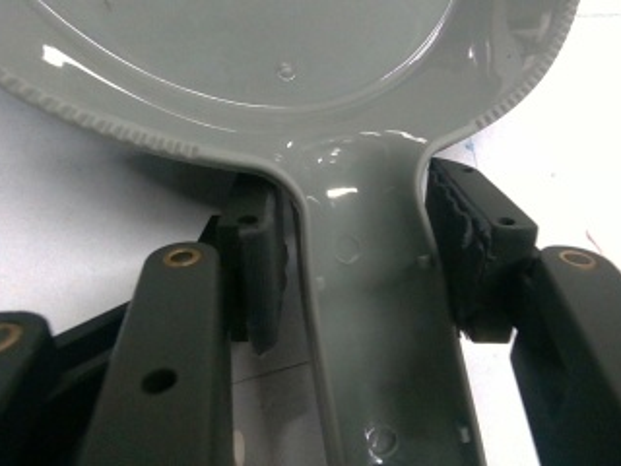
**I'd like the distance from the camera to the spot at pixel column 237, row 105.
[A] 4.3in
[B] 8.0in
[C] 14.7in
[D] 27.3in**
[A] 4.3in

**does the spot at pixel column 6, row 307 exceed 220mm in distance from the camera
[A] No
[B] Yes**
[A] No

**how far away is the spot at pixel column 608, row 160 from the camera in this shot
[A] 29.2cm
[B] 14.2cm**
[B] 14.2cm

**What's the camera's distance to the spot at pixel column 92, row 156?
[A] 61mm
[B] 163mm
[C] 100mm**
[C] 100mm

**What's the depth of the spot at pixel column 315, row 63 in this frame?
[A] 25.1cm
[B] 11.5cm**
[B] 11.5cm

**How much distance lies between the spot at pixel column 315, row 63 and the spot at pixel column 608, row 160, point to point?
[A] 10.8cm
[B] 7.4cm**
[A] 10.8cm

